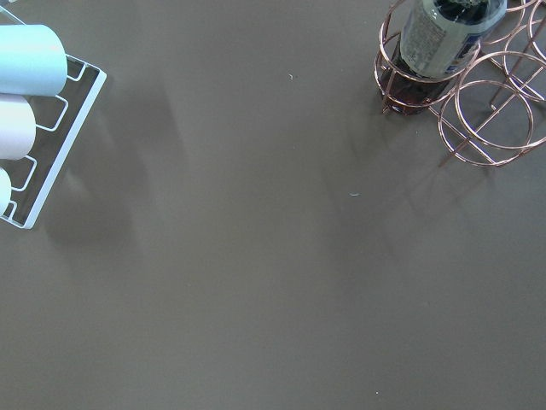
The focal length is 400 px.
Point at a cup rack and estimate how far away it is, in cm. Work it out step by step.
Position in the image: (493, 70)
Edge pixels: (376, 83), (531, 83)
Apparent size = 531 − 376 = 155 px
Real size ≈ 17.5 cm
Depth = focal length × real size / apparent size = 400 × 17.5 / 155 = 45.2 cm
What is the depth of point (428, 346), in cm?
42.1
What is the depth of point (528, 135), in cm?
43.0
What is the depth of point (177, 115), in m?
0.50
